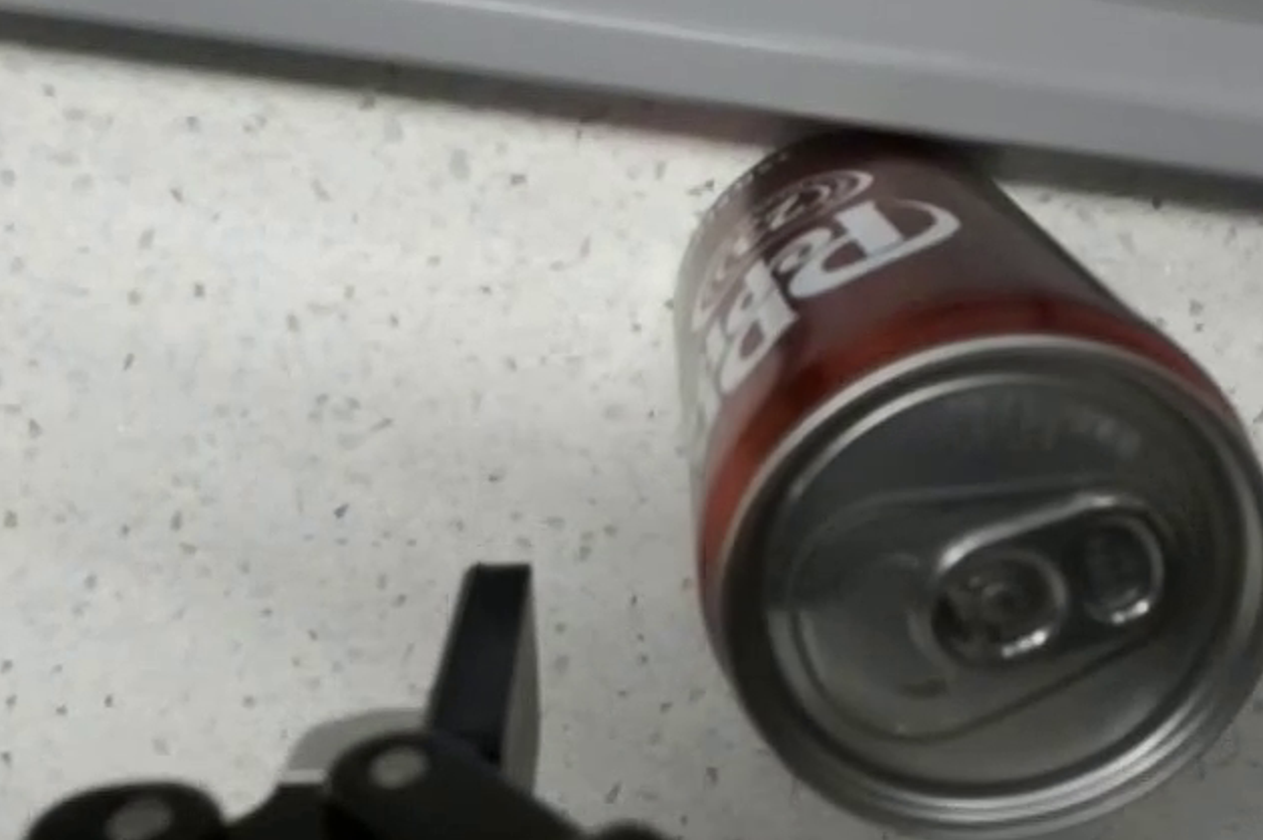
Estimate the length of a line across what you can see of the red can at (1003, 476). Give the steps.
Actual size ~ 5.2 cm
Opposite edges: (695, 505), (1256, 454)
Size in the image = sqrt((1256 - 695)**2 + (505 - 454)**2) = 563 px
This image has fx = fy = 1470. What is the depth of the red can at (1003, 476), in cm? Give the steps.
Distance = focal length * actual size / size in the image = 1470 * 5.2 / 563 = 13.6 cm
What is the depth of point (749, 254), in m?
0.185
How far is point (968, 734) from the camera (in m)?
0.145
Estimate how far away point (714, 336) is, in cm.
17.6
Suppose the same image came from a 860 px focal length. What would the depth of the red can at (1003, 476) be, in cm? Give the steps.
Distance = focal length * actual size / size in the image = 860 * 5.2 / 563 = 7.9 cm
